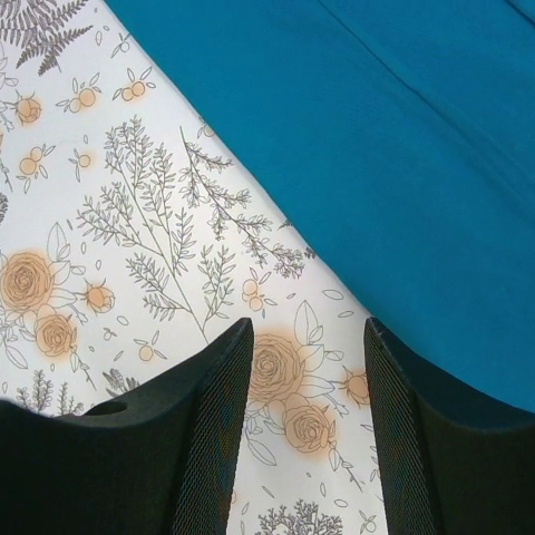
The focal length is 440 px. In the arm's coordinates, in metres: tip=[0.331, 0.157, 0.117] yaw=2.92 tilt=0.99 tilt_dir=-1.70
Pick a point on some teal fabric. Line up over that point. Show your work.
Teal fabric: at (480, 190)
Where the gripper would land: (334, 325)
Offset right in the image ≈ 0.082 m
Offset up in the image ≈ 0.074 m
Image right, in the arm's axes = (cos(yaw), sin(yaw)) = (cos(2.92), sin(2.92)) = (-0.976, 0.220)
Image up, in the arm's axes = (-sin(yaw), cos(yaw)) = (-0.220, -0.976)
Move = offset right × image right + offset up × image up = 0.082 × (-0.976, 0.220) + 0.074 × (-0.220, -0.976) = (-0.096, -0.054) m
New position = tip + move = (0.331, 0.157) + (-0.096, -0.054) = (0.235, 0.103) m
Length of the move = √((-0.096)² + (-0.054)²) = 0.110 m
Already lined up (within 0.02 m)? 0.110 ≥ 0.02, so no
